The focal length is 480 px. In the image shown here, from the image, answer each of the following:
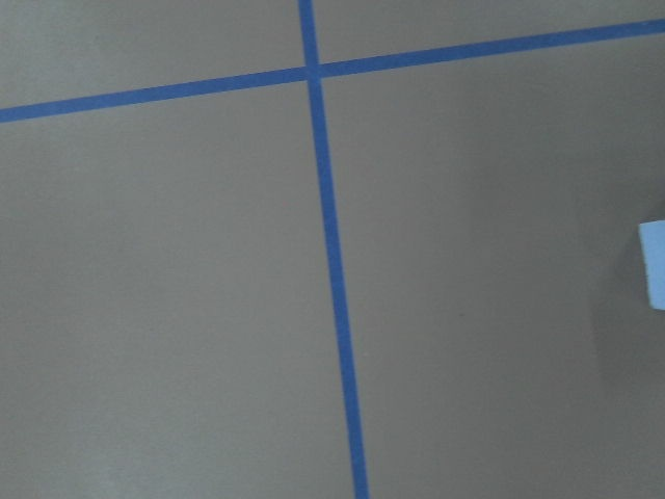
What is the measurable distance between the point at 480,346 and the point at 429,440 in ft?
0.253

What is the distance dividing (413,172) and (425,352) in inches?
5.13

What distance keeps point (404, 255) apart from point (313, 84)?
13.7cm

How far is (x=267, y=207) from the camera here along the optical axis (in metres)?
0.341

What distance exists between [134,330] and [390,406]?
190 millimetres

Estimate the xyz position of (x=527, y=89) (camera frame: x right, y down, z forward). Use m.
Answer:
(0.139, -0.116, 0.345)

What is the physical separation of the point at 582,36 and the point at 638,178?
0.110 meters

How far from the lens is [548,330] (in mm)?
350

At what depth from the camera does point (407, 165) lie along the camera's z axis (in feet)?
1.127

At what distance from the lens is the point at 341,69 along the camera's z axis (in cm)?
34.0

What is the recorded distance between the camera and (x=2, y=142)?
13.08 inches

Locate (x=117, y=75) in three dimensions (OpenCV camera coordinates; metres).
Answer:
(-0.149, -0.122, 0.334)

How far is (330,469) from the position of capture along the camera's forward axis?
34.7 centimetres

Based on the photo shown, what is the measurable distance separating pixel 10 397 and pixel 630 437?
448 millimetres

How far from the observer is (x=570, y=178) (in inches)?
13.70

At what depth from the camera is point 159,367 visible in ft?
1.120

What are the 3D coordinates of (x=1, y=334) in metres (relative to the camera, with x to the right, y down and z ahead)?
(-0.232, 0.058, 0.336)

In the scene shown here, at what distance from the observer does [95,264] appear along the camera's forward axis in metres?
0.337
